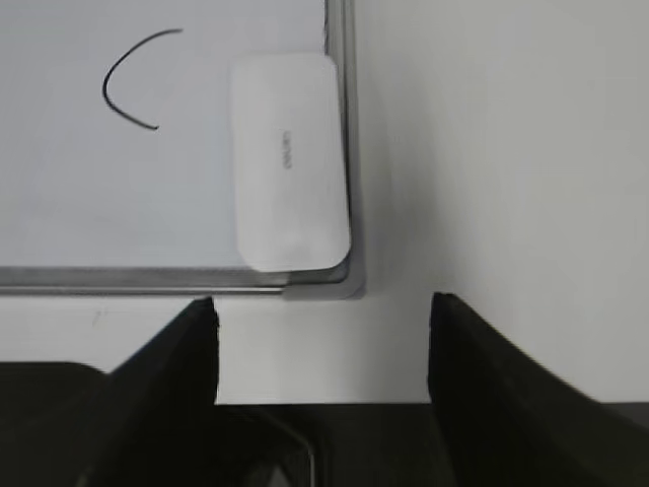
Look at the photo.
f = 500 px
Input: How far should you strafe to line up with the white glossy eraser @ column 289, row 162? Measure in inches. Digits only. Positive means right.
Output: -0.6
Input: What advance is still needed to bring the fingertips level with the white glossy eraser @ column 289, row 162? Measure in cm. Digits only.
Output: 17.1
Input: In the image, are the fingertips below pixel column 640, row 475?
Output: no
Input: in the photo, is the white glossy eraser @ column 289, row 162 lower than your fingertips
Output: no
